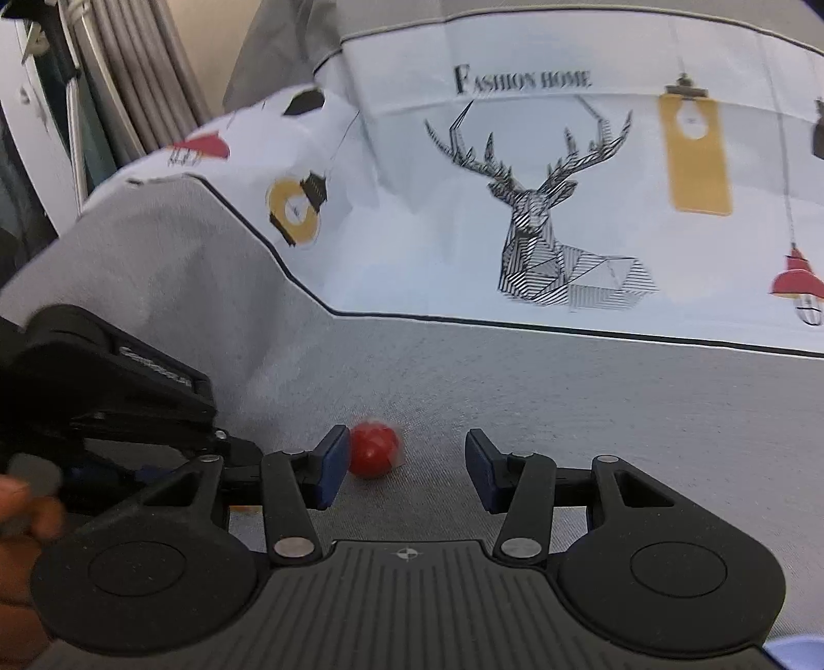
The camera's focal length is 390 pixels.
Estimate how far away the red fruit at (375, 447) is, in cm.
20.5
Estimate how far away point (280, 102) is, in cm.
36.9
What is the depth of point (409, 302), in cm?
30.4
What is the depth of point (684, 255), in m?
0.243
